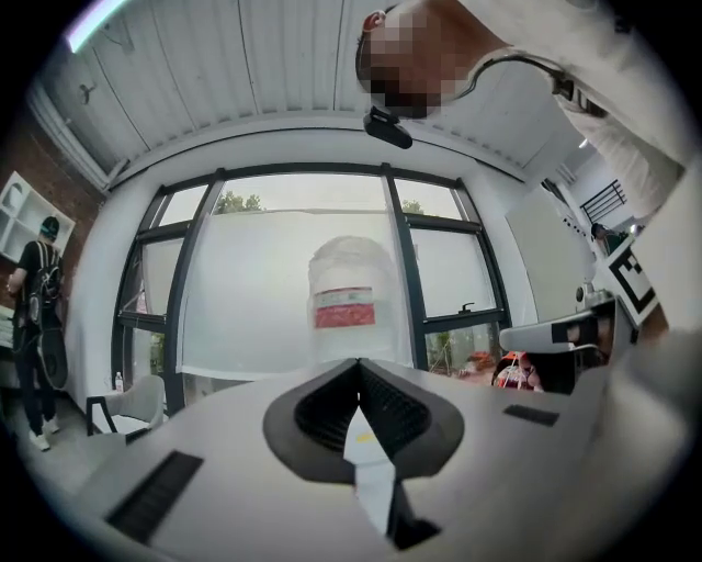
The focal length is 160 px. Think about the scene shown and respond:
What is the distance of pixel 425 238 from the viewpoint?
4.160ft

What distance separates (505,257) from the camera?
1.149 metres

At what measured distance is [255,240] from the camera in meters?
1.109

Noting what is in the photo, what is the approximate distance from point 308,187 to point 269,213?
422 mm

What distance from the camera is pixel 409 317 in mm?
1012

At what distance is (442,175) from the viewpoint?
1545 mm

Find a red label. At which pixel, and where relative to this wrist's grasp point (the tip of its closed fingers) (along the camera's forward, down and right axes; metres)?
[344, 295], offset (0.308, -0.009, -0.030)

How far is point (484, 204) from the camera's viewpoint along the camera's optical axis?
1.314 meters

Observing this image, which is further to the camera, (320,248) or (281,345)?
(281,345)

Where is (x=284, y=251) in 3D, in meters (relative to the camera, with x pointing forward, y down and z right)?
(1.110, -0.188, -0.487)

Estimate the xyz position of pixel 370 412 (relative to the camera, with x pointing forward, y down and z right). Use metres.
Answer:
(0.087, 0.084, 0.010)

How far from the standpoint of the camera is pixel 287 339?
94.1 cm

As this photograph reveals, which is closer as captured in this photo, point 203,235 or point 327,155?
point 203,235

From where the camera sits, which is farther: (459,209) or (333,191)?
(459,209)

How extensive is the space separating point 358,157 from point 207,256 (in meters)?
1.564

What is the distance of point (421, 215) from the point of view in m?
1.276

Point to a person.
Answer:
(38,319)

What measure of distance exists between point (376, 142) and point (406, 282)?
128.4 centimetres

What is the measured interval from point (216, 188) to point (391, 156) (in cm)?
168.7
